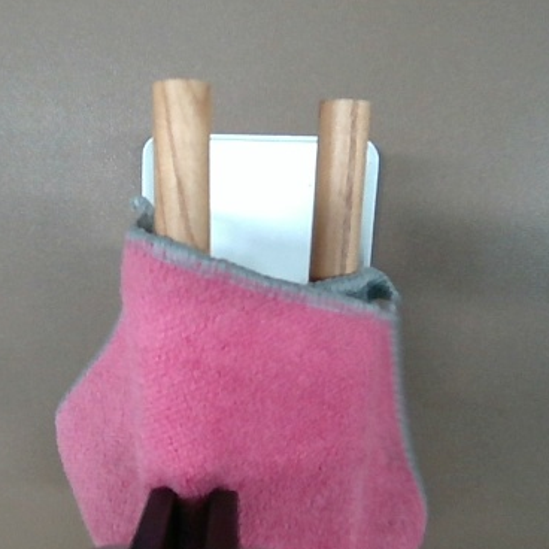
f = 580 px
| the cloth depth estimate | 16 centimeters |
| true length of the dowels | 4 centimeters |
